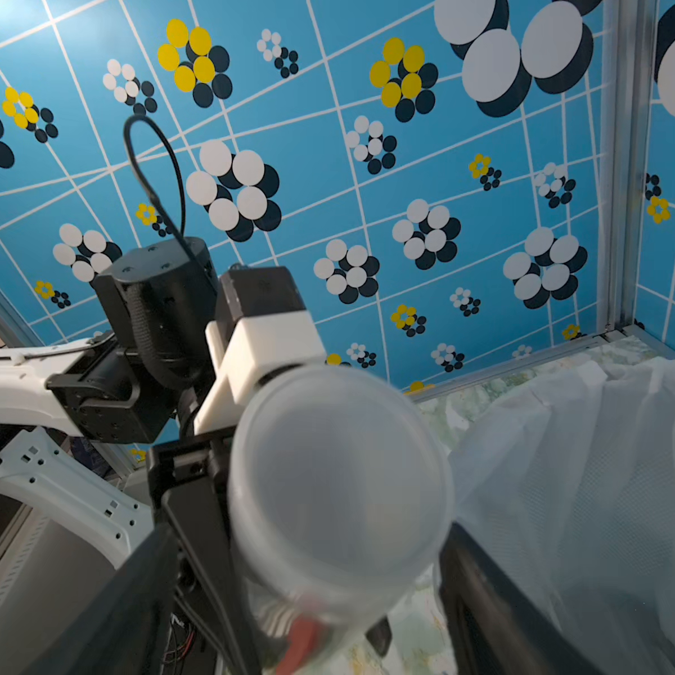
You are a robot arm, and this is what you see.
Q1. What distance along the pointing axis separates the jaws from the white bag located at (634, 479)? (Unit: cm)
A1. 14.9 centimetres in the pointing direction.

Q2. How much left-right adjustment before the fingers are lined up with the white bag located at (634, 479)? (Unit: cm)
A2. Something like 25.4 centimetres right.

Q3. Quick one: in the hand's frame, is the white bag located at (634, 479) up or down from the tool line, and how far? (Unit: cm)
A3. Move the gripper 13.6 centimetres down.

